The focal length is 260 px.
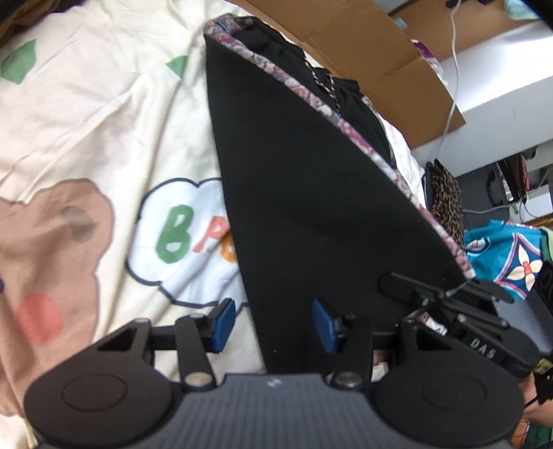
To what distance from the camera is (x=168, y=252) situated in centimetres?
18.5

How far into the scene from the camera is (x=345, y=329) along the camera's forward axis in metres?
0.100

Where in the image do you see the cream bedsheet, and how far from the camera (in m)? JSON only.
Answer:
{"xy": [86, 121], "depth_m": 0.149}

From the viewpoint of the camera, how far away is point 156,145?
196 mm

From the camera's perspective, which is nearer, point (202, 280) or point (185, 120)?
point (202, 280)

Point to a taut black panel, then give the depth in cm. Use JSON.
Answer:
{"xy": [311, 193], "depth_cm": 19.8}

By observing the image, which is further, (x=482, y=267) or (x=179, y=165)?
(x=482, y=267)

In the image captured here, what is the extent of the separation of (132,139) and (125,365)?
18.9cm

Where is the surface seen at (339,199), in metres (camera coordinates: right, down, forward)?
(0.050, -0.034, 0.190)

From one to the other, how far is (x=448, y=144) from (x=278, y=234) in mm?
720

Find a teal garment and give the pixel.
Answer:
(501,256)

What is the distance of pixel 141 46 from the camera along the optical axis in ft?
0.639

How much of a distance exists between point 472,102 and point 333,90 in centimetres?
48.4

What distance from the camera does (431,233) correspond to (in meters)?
0.162

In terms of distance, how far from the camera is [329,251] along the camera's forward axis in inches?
7.71

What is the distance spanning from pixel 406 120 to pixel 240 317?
69.2 centimetres

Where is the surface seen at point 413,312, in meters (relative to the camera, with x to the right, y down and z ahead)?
(0.107, 0.053, 0.171)

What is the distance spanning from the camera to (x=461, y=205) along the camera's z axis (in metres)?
0.599

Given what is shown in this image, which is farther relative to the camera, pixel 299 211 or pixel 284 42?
pixel 284 42

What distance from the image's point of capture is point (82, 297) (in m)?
0.134
